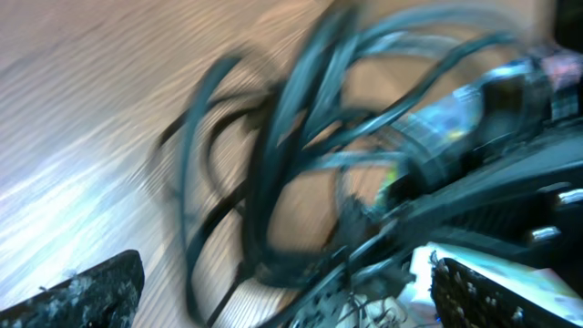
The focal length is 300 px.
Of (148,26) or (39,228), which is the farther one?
(148,26)

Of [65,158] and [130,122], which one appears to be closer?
[65,158]

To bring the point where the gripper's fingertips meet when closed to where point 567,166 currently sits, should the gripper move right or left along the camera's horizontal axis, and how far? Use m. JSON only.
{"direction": "right", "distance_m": 0.097}

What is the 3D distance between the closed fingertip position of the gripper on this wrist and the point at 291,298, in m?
0.381

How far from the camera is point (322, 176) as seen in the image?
1.823ft

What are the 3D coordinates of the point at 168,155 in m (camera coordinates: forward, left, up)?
(0.418, 0.176, 0.013)

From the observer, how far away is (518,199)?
110mm

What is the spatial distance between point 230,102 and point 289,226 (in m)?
0.230

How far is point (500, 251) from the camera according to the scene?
0.402 ft

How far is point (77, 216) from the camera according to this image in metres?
0.339

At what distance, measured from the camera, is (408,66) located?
78.0 centimetres

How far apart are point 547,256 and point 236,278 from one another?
364 mm

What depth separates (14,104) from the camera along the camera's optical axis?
343 mm

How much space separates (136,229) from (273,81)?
14.01 inches

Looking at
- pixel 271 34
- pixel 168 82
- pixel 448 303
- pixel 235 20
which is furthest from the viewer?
pixel 271 34

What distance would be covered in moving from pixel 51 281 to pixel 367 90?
0.674 metres

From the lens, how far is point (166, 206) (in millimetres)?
395

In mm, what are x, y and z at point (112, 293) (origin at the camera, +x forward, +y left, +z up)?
(78, 48, -35)

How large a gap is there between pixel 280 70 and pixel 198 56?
0.537ft

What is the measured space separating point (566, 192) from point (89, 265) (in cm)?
41.1

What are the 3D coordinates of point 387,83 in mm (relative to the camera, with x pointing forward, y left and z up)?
(783, -252, 214)

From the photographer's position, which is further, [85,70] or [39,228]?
[85,70]

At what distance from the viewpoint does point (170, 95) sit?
17.75 inches

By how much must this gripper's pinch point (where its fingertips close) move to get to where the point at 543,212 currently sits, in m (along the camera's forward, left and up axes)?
(0.017, -0.097, 0.015)

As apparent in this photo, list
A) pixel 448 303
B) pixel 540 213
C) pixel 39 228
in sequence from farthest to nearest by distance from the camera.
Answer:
pixel 39 228
pixel 540 213
pixel 448 303

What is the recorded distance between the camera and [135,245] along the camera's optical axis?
14.19 inches

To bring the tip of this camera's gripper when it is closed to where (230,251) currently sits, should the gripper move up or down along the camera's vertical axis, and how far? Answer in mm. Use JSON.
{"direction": "down", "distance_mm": 89}
